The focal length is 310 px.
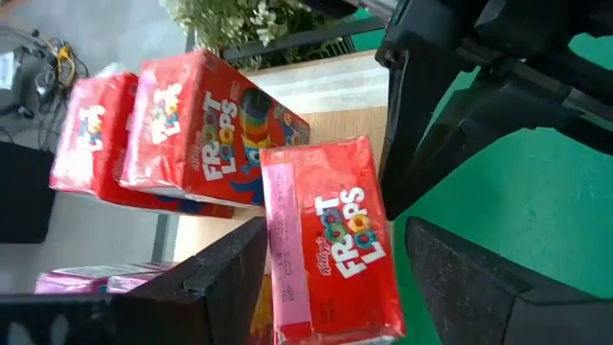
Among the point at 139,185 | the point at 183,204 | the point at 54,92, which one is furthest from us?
the point at 54,92

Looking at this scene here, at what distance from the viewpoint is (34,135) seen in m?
2.216

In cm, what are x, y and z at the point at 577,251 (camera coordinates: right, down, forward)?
(24.7, 7.0, 28.3)

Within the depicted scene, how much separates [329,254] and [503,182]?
0.289 m

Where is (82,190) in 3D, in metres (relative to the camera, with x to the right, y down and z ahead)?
(-0.121, 0.008, 0.165)

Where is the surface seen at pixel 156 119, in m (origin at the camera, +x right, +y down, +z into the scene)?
(-0.074, -0.027, 0.149)

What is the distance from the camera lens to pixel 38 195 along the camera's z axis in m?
1.907

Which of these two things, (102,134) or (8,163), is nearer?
(102,134)

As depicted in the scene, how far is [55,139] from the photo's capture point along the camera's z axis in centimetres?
210.0

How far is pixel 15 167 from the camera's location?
181.1cm

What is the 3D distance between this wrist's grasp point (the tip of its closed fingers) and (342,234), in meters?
0.004

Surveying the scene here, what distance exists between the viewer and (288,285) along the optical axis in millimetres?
102

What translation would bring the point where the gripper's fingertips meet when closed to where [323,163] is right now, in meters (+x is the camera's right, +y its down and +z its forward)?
(-0.005, -0.023, 0.005)

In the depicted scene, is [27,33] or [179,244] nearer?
[179,244]

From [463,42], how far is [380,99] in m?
0.124

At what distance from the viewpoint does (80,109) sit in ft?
0.571

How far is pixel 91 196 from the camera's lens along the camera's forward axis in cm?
16.9

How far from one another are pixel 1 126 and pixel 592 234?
3.393 meters

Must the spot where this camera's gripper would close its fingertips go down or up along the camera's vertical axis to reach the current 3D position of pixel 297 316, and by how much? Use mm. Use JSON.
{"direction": "down", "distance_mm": 26}

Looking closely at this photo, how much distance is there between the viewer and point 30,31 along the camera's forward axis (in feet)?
8.392

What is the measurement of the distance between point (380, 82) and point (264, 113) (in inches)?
3.84

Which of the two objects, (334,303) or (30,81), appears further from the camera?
(30,81)

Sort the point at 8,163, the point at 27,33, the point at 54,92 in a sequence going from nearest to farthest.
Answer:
the point at 8,163 → the point at 54,92 → the point at 27,33

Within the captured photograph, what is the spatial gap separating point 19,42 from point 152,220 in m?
2.163

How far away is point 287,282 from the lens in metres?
0.103

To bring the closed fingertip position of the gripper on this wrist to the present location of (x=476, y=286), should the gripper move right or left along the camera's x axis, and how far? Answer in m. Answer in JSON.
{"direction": "right", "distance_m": 0.027}

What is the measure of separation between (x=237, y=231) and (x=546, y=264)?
12.73 inches
